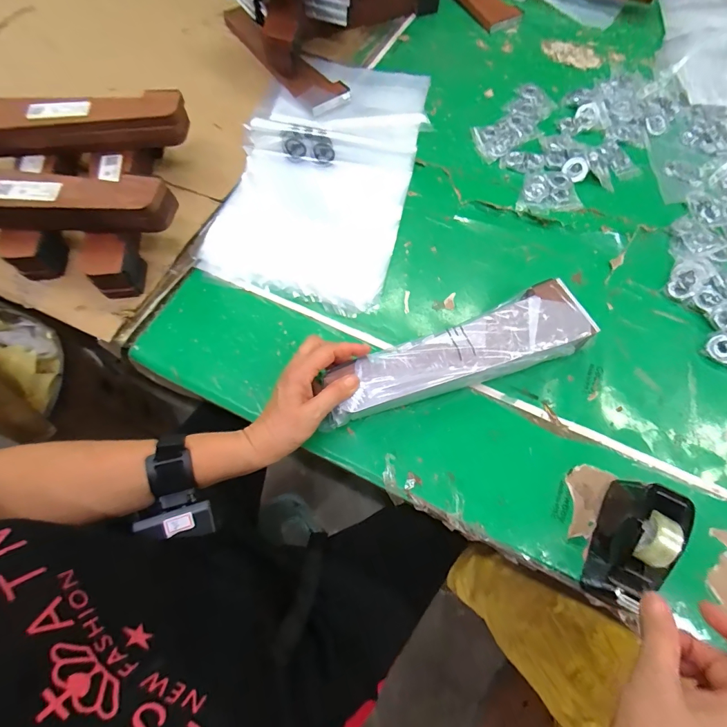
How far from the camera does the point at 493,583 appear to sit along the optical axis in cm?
75.1

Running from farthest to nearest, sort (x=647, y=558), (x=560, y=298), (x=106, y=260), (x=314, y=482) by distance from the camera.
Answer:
(x=314, y=482)
(x=106, y=260)
(x=560, y=298)
(x=647, y=558)

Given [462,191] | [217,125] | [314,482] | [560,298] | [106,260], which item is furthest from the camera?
[314,482]

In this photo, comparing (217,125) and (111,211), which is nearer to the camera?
(111,211)

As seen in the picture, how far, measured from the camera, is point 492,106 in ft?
2.16

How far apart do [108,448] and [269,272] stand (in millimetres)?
290

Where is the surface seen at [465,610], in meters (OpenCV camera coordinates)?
(0.235, 0.569, 0.886)

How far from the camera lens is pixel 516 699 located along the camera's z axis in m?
0.71

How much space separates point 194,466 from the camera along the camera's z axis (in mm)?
351

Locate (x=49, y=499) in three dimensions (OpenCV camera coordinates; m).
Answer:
(-0.249, 0.108, 0.305)

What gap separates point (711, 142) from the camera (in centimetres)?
59.1

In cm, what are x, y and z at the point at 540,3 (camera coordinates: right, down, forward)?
(34.4, -70.0, 75.0)

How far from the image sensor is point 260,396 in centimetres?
45.6

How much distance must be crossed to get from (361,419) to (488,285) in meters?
0.25

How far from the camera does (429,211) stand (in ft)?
1.86

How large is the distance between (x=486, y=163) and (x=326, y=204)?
266 mm

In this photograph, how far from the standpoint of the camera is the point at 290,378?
1.275 ft

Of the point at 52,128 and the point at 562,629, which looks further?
the point at 562,629

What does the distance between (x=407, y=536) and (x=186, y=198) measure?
585 mm

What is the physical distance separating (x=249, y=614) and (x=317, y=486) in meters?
0.64

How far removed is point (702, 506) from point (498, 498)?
20.5 cm

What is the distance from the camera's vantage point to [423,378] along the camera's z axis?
41.7 centimetres

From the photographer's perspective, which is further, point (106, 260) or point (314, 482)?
point (314, 482)
